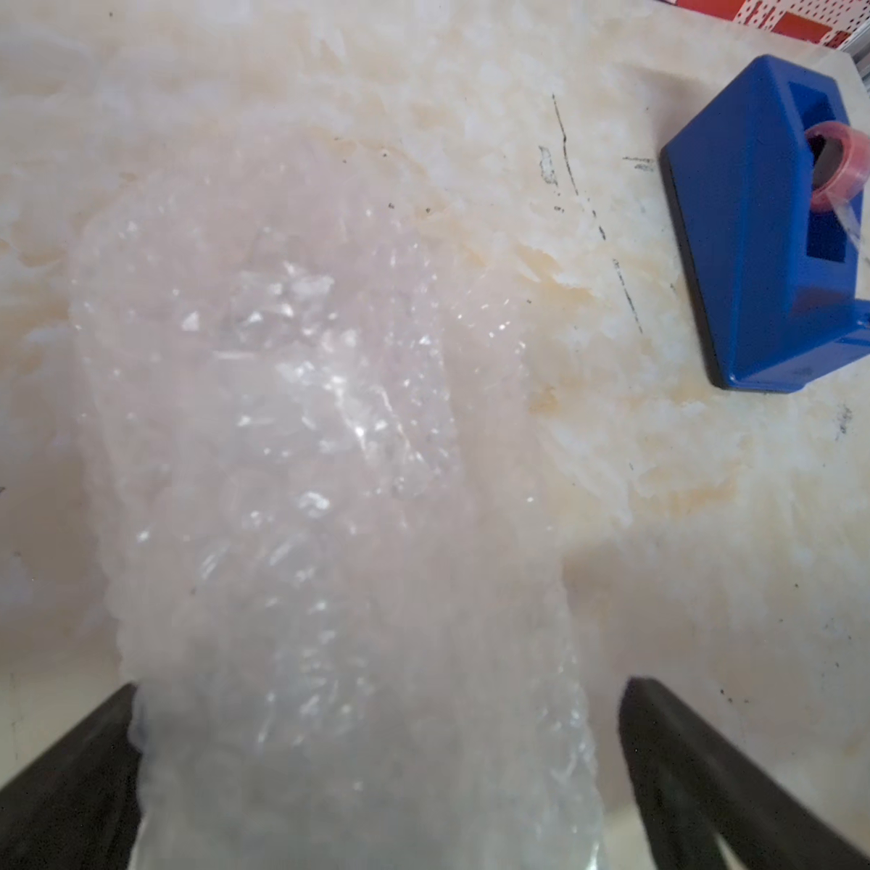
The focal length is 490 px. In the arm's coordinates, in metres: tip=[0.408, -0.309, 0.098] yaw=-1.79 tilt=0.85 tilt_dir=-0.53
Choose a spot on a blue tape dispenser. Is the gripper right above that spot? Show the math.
Blue tape dispenser: pixel (768, 225)
Where the gripper would land: (307, 664)
Offset right in the image ≈ 0.213 m
Offset up in the image ≈ 0.185 m
Image right, in the arm's axes = (cos(yaw), sin(yaw)) = (cos(-1.79), sin(-1.79)) = (-0.217, -0.976)
Image up, in the arm's axes = (-sin(yaw), cos(yaw)) = (0.976, -0.217)
Move = offset right × image right + offset up × image up = 0.213 × (-0.217, -0.976) + 0.185 × (0.976, -0.217) = (0.134, -0.248) m
Goal = tip + move = (0.408, -0.309) + (0.134, -0.248) = (0.542, -0.557) m
Length of the move = √(0.134² + (-0.248)²) = 0.282 m
Lined up (within 0.02 m)? 0.282 ≥ 0.02, so no
